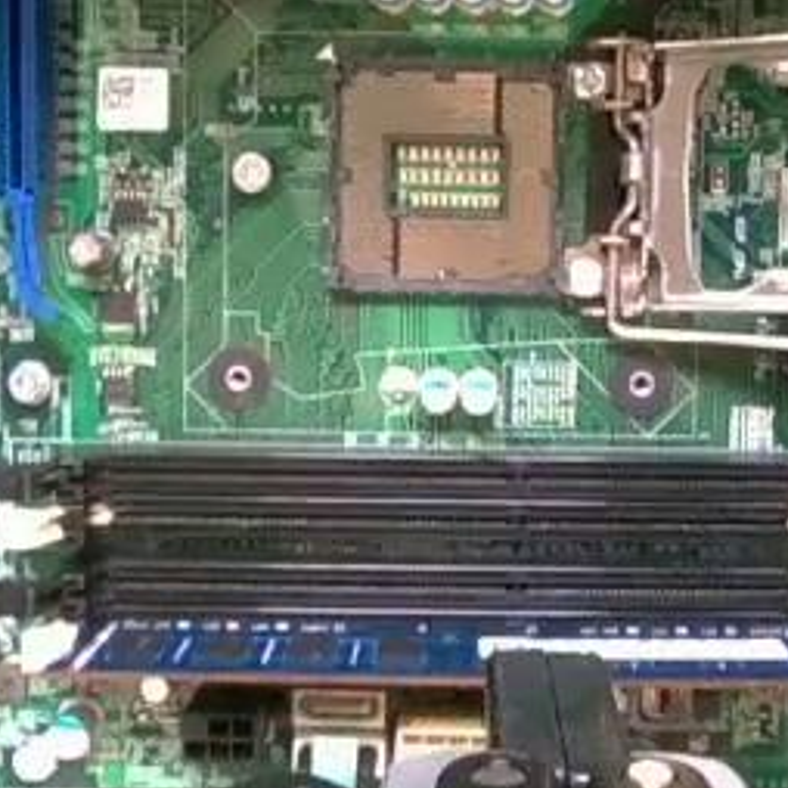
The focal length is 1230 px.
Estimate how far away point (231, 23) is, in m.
0.224
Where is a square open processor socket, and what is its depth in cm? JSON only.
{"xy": [451, 178], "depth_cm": 22.6}
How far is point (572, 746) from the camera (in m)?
0.132
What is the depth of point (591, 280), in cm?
22.6
